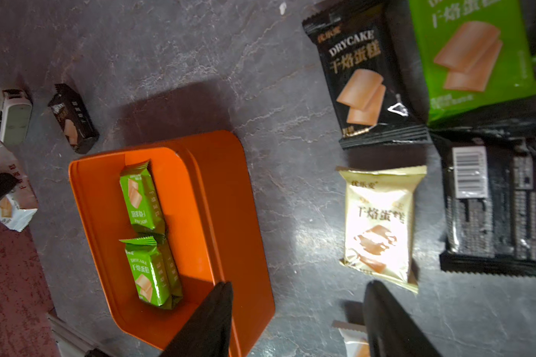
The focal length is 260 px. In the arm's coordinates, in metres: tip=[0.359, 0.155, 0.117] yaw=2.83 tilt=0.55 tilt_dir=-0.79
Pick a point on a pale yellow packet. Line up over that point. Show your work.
Pale yellow packet: pixel (379, 192)
Going straight down, the gripper lands at: (361, 206)
Gap right in the picture ~ 0.011 m
Gap up in the picture ~ 0.012 m
Picture right, in the arm's axes = (cos(yaw), sin(yaw)) = (cos(2.83), sin(2.83)) = (-0.952, 0.307)
Picture up, in the arm's axes = (-sin(yaw), cos(yaw)) = (-0.307, -0.952)
Move = gap right * picture right + gap up * picture up = 0.011 * (-0.952, 0.307) + 0.012 * (-0.307, -0.952) = (-0.014, -0.008) m
Goal = tip + move = (0.359, 0.155) + (-0.014, -0.008) = (0.345, 0.147) m
Length of the move = sqrt((-0.014)**2 + (-0.008)**2) = 0.016 m
Lined up already (within 0.02 m)? 0.016 < 0.02, so yes
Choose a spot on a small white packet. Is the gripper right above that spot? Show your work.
Small white packet: pixel (354, 333)
Going straight down, the gripper lands at: (361, 206)
Gap right in the picture ~ -0.001 m
Gap up in the picture ~ -0.098 m
Picture right, in the arm's axes = (cos(yaw), sin(yaw)) = (cos(2.83), sin(2.83)) = (-0.952, 0.307)
Picture up, in the arm's axes = (-sin(yaw), cos(yaw)) = (-0.307, -0.952)
Move = gap right * picture right + gap up * picture up = -0.001 * (-0.952, 0.307) + (-0.098) * (-0.307, -0.952) = (0.031, 0.093) m
Goal = tip + move = (0.359, 0.155) + (0.031, 0.093) = (0.390, 0.248) m
Length of the move = sqrt(0.031**2 + 0.093**2) = 0.098 m
Lined up (within 0.02 m)? 0.098 >= 0.02, so no
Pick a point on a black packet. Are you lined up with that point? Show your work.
Black packet: pixel (349, 33)
Going straight down, the gripper lands at: (361, 206)
Gap right in the picture ~ -0.013 m
Gap up in the picture ~ 0.101 m
Picture right, in the arm's axes = (cos(yaw), sin(yaw)) = (cos(2.83), sin(2.83)) = (-0.952, 0.307)
Picture up, in the arm's axes = (-sin(yaw), cos(yaw)) = (-0.307, -0.952)
Move = gap right * picture right + gap up * picture up = -0.013 * (-0.952, 0.307) + 0.101 * (-0.307, -0.952) = (-0.019, -0.100) m
Goal = tip + move = (0.359, 0.155) + (-0.019, -0.100) = (0.340, 0.055) m
Length of the move = sqrt((-0.019)**2 + (-0.100)**2) = 0.102 m
Lined up (within 0.02 m)? 0.102 >= 0.02, so no
